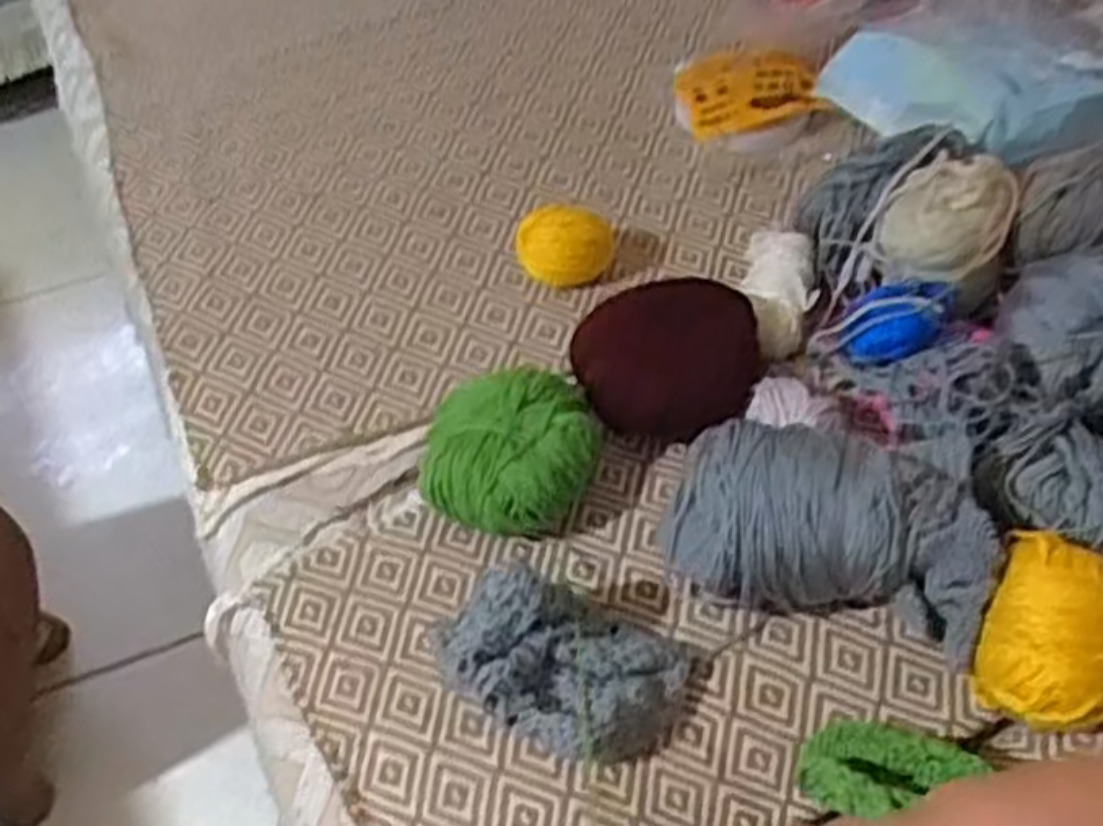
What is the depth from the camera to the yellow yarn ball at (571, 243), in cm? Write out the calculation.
Edge pixels: (513, 247), (616, 247)
True size across the view ~ 6.7 cm
Apparent size = 616 - 513 = 103 px
Focal length ~ 1080 px
Depth = focal length * true size / apparent size = 1080 * 6.7 / 103 = 70.3 cm
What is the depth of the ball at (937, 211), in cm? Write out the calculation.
Edge pixels: (876, 221), (1014, 220)
True size across the view ~ 8.2 cm
Apparent size = sqrt((1014 - 876)**2 + (221 - 220)**2) = 138 px
Depth = focal length * true size / apparent size = 1080 * 8.2 / 138 = 64.2 cm
